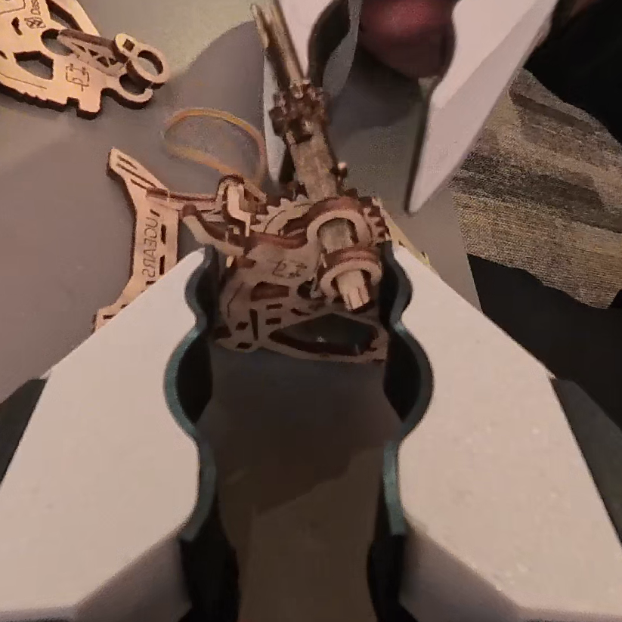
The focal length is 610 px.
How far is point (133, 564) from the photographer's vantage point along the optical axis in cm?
6.6

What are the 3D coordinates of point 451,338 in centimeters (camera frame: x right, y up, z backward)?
(2.3, -0.5, -10.1)

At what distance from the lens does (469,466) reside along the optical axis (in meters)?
0.078

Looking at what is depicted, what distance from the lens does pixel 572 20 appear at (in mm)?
271

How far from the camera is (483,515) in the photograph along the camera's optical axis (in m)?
0.072

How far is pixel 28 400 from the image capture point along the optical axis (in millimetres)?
88

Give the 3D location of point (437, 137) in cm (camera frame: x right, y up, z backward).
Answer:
(3.1, 4.2, -15.0)

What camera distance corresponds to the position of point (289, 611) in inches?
5.91

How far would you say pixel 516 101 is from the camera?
185.7 cm

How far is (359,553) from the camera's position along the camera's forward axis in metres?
0.167

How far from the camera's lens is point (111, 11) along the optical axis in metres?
0.196
